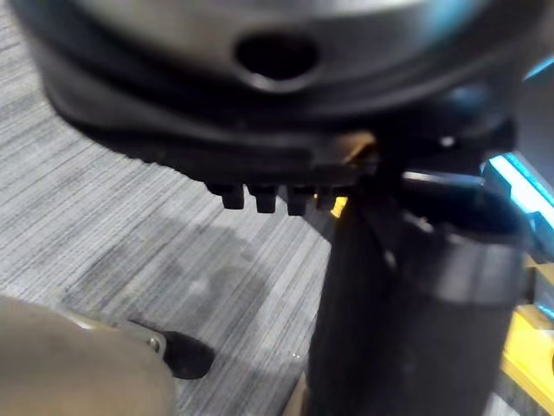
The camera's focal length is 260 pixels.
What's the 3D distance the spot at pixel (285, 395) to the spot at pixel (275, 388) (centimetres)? around 3.0 cm
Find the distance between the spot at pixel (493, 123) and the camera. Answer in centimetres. around 4.7 cm
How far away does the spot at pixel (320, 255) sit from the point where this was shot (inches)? around 29.9 in
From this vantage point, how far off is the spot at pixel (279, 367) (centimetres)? around 63.2 cm
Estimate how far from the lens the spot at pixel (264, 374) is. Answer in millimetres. around 614 mm
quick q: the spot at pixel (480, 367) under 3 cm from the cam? no
